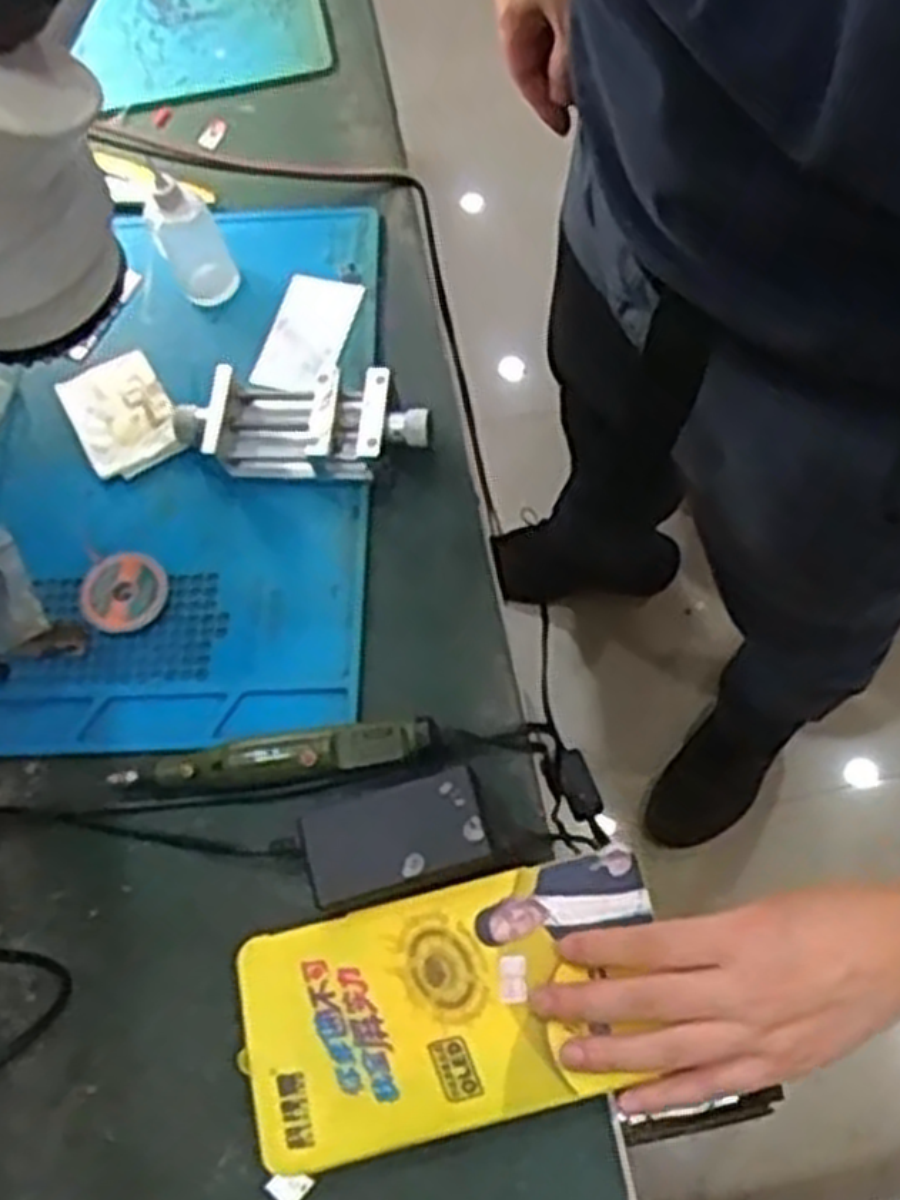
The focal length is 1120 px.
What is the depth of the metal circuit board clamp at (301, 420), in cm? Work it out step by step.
Edge pixels: (172, 419), (430, 423)
Actual size ≈ 14.4 cm
Apparent size = √((430 − 172)² + (423 − 419)²) = 258 px
Depth = focal length × actual size ÷ apparent size = 1120 × 14.4 ÷ 258 = 62.5 cm
